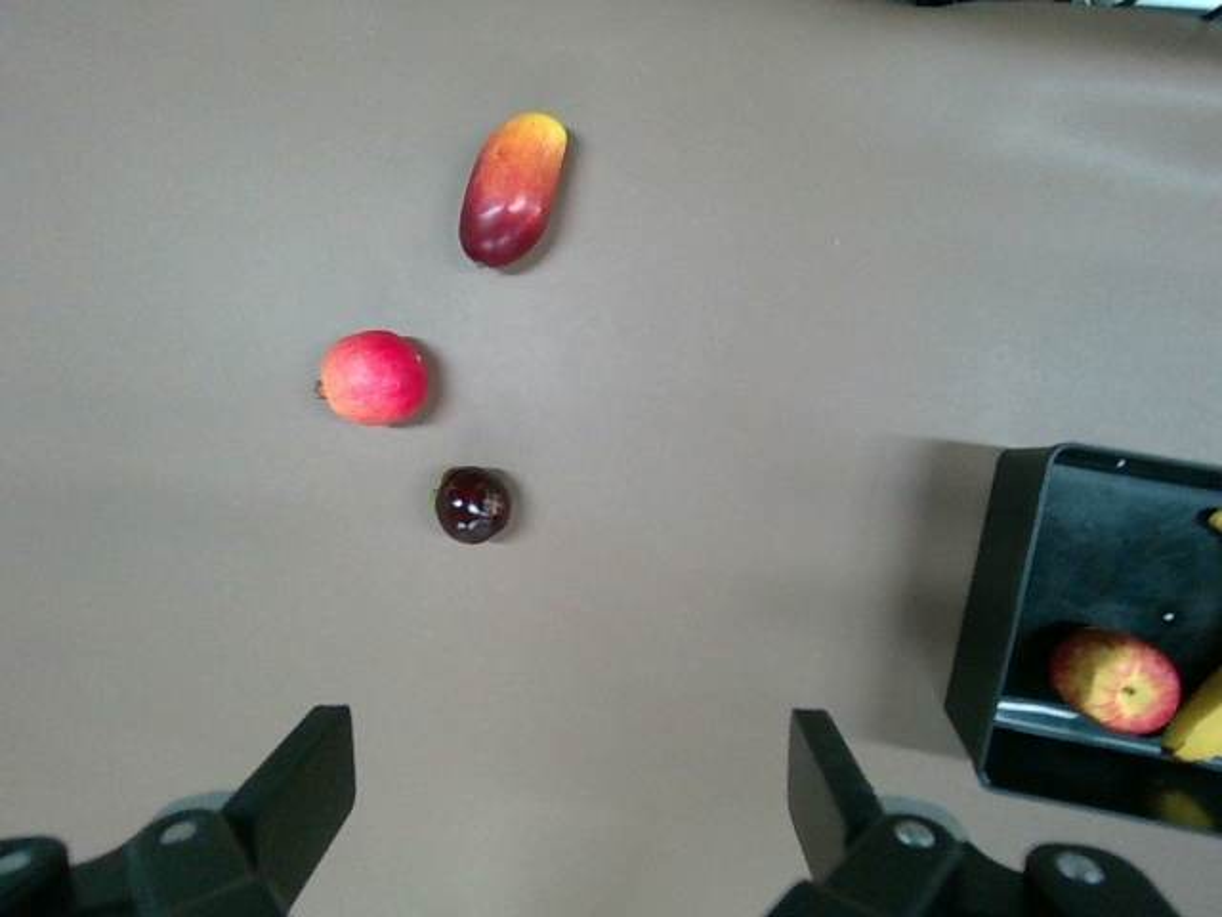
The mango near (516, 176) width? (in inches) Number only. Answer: 2.5
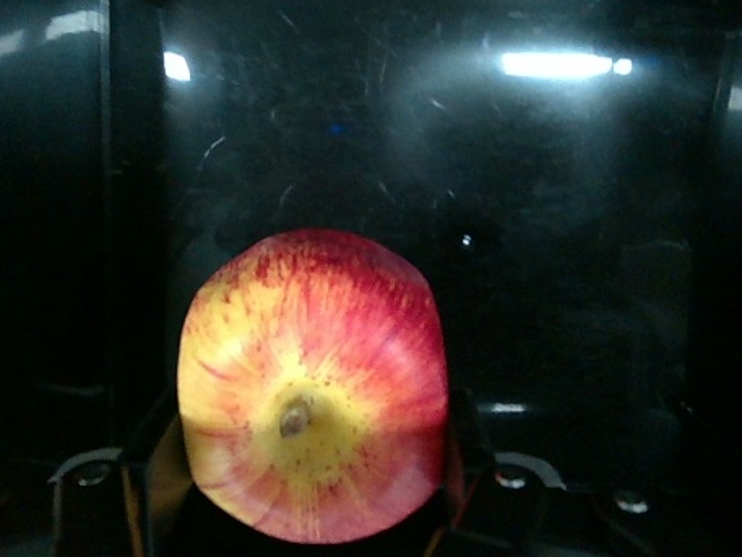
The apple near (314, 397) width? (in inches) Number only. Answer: 2.3
